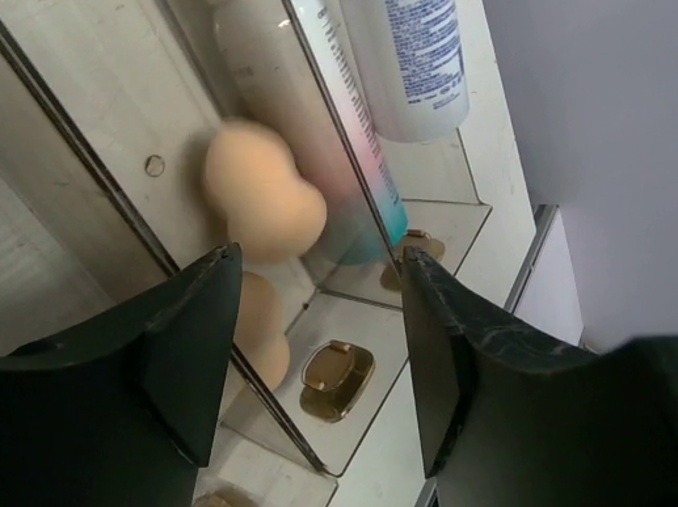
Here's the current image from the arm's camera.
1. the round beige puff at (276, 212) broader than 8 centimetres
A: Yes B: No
B
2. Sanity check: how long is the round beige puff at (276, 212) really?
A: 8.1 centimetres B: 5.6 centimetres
B
